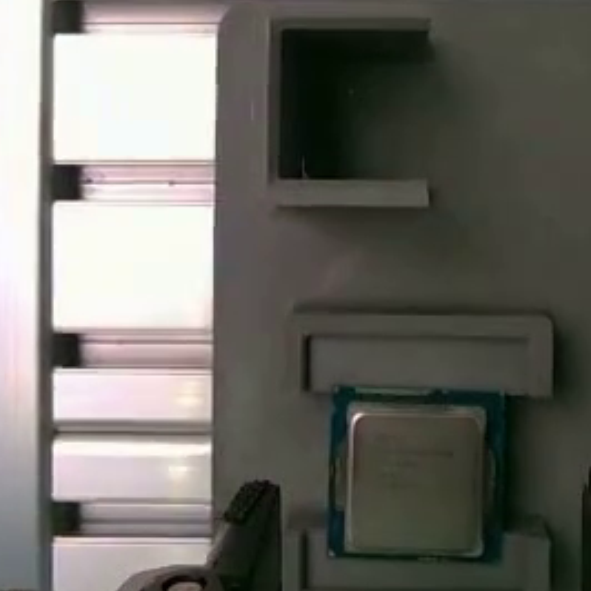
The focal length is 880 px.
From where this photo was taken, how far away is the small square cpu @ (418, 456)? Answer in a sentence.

Along the camera's viewing axis, the small square cpu @ (418, 456) is 18.7 centimeters out.

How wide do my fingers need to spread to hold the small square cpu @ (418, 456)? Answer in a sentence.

A grasp on the small square cpu @ (418, 456) requires a jaw opening of about 3.7 centimeters.

